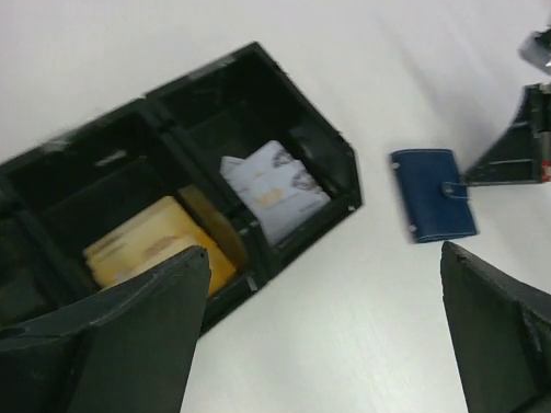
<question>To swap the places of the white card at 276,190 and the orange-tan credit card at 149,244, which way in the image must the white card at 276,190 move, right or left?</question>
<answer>Left.</answer>
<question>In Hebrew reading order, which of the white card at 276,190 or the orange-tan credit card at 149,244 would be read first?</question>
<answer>The white card.</answer>
